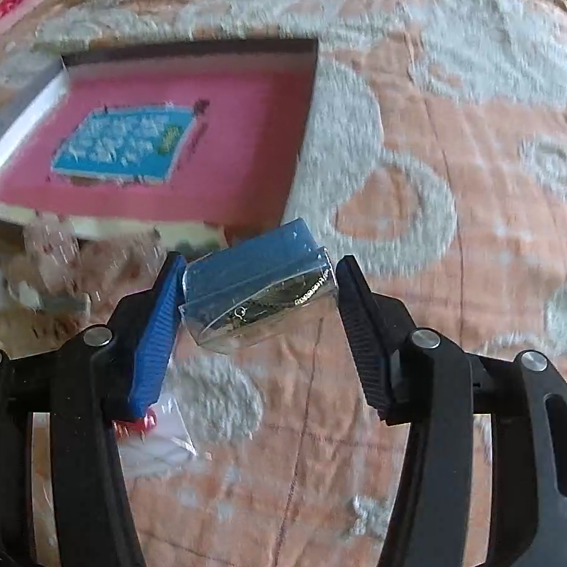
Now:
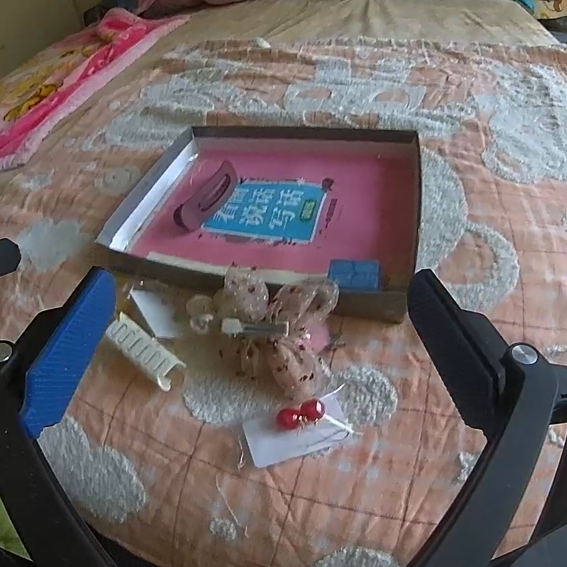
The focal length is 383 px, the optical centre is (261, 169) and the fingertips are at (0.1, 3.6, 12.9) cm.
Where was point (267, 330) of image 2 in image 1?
[66, 305]
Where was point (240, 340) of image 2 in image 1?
[42, 317]
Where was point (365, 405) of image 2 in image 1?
[217, 415]
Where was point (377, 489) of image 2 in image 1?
[233, 533]
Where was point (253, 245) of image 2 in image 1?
[99, 188]
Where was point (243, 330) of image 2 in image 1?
[42, 304]
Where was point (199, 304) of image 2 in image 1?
[19, 266]
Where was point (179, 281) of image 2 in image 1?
[13, 237]
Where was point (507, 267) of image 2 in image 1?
[438, 215]
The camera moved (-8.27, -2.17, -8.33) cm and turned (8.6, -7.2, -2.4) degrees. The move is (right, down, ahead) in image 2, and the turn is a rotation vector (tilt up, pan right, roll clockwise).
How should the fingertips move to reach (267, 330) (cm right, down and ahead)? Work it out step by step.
Same point in image 1: (66, 305)
Lens distortion: too large to triangulate
Depth: about 24.4 cm
Right of the camera: about 0.4 cm
Down from the camera: about 10.9 cm
From the fingertips = (right, down, depth) - fingertips = (0.4, 10.9, 24.4) - (0.1, 3.6, 12.9) = (0.3, 7.3, 11.5) cm
Between the fingers? no
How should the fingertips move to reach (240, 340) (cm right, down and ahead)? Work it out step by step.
Same point in image 1: (42, 317)
Lens distortion: too large to triangulate
Depth: about 24.9 cm
Right of the camera: about -1.5 cm
Down from the camera: about 12.0 cm
From the fingertips = (right, down, depth) - fingertips = (-1.5, 12.0, 24.9) - (0.1, 3.6, 12.9) = (-1.6, 8.4, 12.0) cm
Between the fingers? no
